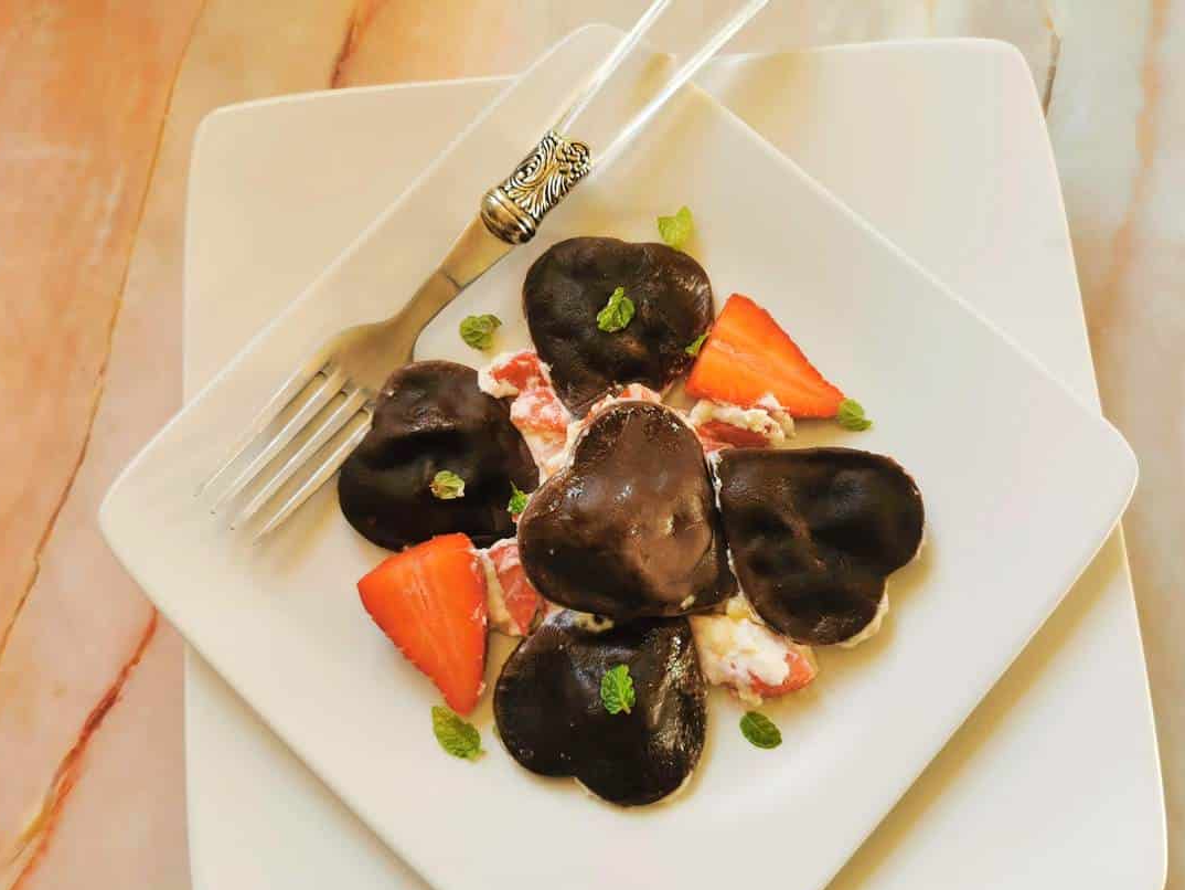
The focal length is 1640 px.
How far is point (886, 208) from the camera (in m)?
0.41
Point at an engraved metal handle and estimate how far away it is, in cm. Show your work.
Position in the image: (534, 188)
Edge pixels: (491, 233), (578, 141)
Apparent span = √((578 - 491)² + (233 - 141)²) = 127 px
Actual span ≈ 3.0 cm
Distance = focal length · actual span / apparent span = 1640 · 3.0 / 127 = 38.7 cm
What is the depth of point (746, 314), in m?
0.39
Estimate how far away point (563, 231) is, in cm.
40.0
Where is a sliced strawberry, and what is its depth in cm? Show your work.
Position in the image: (434, 612)
Edge pixels: (409, 549), (469, 710)
Apparent span = √((469 - 409)² + (710 - 549)²) = 172 px
Actual span ≈ 4.0 cm
Distance = focal length · actual span / apparent span = 1640 · 4.0 / 172 = 38.1 cm
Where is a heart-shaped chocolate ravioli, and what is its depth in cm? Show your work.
Position in the image: (628, 521)
Edge pixels: (607, 616), (652, 404)
Apparent span = √((652 - 607)² + (616 - 404)²) = 217 px
Actual span ≈ 4.8 cm
Distance = focal length · actual span / apparent span = 1640 · 4.8 / 217 = 36.3 cm
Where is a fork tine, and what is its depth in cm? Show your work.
Position in the image: (286, 432)
Edge pixels: (213, 511), (337, 375)
Apparent span = √((337 - 213)² + (511 - 375)²) = 184 px
Actual span ≈ 4.3 cm
Distance = focal length · actual span / apparent span = 1640 · 4.3 / 184 = 38.3 cm
